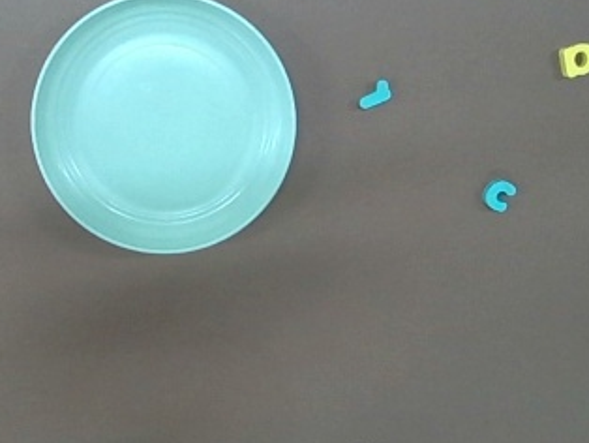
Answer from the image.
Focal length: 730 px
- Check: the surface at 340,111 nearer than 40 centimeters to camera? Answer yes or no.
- no
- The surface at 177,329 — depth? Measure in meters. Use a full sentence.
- The range from the camera to the surface at 177,329 is 0.602 meters.
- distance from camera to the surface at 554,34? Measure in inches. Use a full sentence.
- In this image, the depth of the surface at 554,34 is roughly 23.3 inches.
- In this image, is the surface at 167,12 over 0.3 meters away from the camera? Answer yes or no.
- yes
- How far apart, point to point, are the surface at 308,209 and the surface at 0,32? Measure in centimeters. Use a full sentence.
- The actual distance between the surface at 308,209 and the surface at 0,32 is close to 27.6 centimeters.
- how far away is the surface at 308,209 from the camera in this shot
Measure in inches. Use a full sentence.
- The distance between the lens and the surface at 308,209 is 23.4 inches.
